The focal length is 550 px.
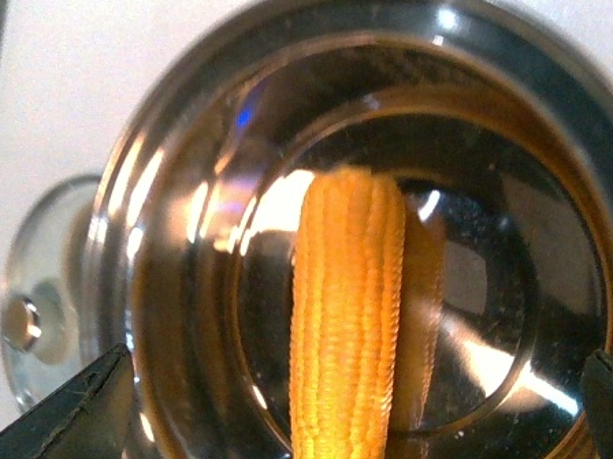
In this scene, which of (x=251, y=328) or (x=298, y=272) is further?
(x=251, y=328)

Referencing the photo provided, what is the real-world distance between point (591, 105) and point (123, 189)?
19.6 centimetres

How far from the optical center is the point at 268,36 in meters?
0.223

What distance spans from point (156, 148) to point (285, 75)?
68 mm

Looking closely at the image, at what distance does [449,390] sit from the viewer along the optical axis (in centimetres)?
25.9

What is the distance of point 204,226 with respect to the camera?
0.953 ft

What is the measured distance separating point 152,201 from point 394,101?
0.403 feet

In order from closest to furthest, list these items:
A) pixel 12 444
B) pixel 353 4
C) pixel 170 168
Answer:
pixel 12 444, pixel 353 4, pixel 170 168

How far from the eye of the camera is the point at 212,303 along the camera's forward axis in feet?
0.980

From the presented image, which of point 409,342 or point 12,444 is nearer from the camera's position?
point 12,444

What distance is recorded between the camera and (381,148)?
0.265m

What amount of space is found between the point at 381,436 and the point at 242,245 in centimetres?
12.6

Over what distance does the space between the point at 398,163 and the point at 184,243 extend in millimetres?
117

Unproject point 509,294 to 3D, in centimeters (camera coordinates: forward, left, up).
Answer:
(24.7, -9.3, -3.0)

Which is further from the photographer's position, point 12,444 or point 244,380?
point 244,380

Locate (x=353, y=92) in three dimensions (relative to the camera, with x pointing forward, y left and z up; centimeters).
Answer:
(24.9, -2.1, 6.2)

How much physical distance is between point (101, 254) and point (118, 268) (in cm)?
1.0

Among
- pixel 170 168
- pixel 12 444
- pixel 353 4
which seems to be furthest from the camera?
pixel 170 168

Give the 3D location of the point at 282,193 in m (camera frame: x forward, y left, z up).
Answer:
(0.290, 0.013, 0.019)

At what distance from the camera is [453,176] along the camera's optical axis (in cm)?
25.4

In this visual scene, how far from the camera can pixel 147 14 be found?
43.6cm

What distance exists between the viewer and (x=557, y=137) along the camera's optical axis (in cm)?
16.5

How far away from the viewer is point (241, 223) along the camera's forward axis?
29.9cm
